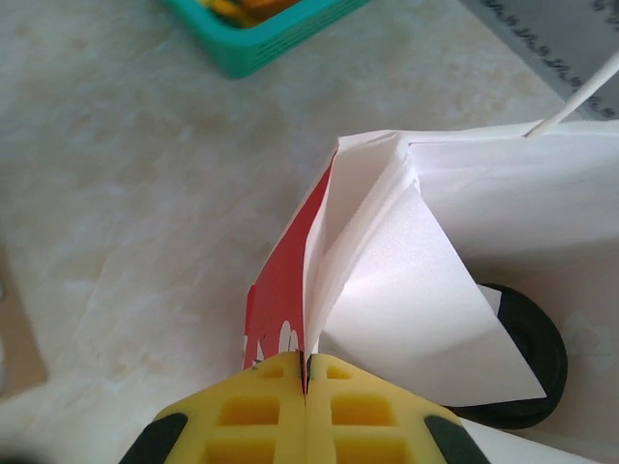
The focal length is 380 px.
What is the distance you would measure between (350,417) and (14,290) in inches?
12.80

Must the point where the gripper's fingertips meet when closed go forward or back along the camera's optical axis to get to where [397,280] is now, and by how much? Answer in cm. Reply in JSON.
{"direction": "forward", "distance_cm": 4.7}

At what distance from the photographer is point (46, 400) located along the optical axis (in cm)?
28.6

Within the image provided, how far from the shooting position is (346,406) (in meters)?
0.072

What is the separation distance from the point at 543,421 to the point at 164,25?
0.440 meters

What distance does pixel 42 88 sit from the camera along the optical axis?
1.098 feet

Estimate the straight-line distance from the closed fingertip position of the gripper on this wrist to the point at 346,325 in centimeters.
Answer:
6.3

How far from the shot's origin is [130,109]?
1.136 feet

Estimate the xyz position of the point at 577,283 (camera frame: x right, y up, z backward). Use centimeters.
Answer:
(15.6, -2.8, -21.3)

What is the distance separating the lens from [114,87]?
348mm

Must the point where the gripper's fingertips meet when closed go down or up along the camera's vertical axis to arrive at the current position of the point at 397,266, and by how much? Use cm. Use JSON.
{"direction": "up", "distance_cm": 2.3}

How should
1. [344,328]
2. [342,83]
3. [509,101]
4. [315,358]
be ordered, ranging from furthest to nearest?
[509,101] → [342,83] → [344,328] → [315,358]

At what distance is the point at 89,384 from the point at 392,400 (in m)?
0.302

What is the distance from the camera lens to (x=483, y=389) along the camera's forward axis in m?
0.188

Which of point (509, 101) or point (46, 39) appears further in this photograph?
point (509, 101)

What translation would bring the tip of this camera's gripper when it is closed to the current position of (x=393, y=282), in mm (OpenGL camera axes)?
(33, 17, -47)

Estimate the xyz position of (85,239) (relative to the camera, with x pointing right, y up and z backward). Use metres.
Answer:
(-0.182, -0.003, -0.316)

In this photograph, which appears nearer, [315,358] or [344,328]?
[315,358]

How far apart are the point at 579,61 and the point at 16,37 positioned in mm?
637

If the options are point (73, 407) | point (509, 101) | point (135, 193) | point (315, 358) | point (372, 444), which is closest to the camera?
point (372, 444)

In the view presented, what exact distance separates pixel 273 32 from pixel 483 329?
0.786 ft

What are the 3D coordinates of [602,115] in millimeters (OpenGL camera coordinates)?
(408, 163, -514)

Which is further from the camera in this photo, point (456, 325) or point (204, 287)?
point (204, 287)

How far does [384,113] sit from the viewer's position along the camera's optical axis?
398 millimetres

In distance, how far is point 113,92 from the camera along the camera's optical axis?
34.7 cm

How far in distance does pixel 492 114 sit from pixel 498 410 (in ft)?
1.118

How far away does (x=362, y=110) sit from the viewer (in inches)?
15.49
